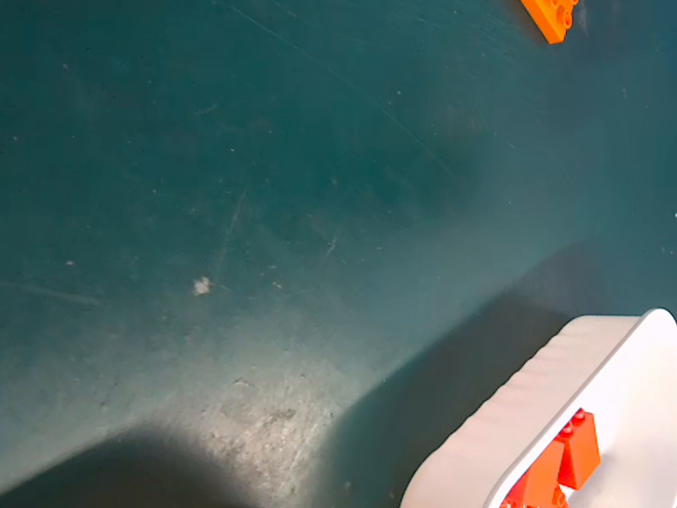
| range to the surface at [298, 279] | 245 mm |
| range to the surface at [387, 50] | 265 mm |
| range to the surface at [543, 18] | 322 mm |
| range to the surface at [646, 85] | 420 mm |
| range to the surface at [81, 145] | 200 mm |
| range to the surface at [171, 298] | 217 mm |
